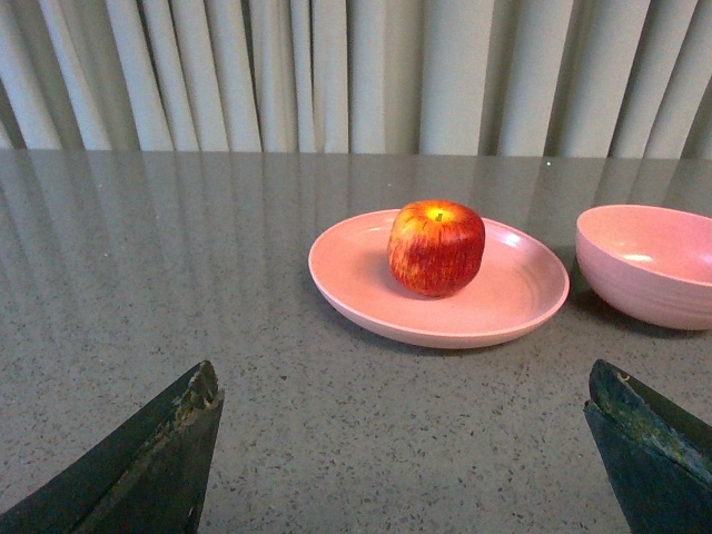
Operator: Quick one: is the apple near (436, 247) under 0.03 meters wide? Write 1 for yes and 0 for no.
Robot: 0
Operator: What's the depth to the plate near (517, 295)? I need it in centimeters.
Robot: Roughly 33.7 centimeters.
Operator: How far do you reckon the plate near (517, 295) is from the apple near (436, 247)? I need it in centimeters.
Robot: Roughly 8.6 centimeters.
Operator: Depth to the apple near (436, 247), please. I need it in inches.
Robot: Roughly 11.8 inches.
